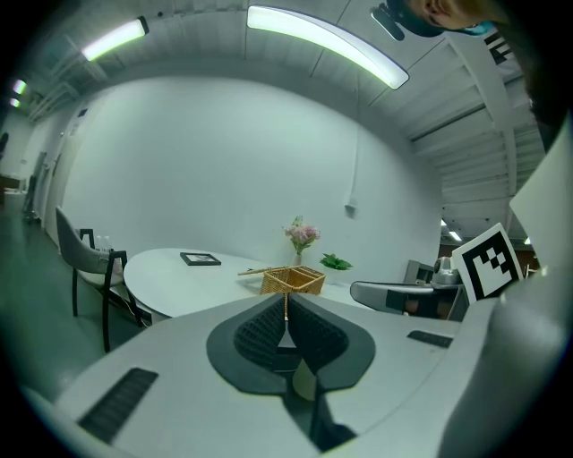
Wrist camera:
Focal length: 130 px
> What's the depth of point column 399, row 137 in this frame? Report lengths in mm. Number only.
1297
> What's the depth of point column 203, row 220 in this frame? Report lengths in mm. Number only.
824
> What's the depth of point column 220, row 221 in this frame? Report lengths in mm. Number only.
850
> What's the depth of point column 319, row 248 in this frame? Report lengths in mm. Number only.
1002
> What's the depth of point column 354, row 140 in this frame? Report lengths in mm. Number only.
1100
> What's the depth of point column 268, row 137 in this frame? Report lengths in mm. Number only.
920
